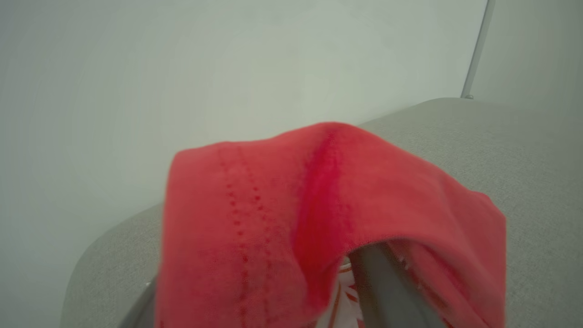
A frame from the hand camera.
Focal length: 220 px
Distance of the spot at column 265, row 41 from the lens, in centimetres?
36.9
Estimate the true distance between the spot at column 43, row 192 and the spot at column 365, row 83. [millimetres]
625
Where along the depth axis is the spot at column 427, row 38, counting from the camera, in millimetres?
565
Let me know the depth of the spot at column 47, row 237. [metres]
0.329
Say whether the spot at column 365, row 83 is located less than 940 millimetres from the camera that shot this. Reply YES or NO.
YES
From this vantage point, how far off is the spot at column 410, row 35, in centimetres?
52.1
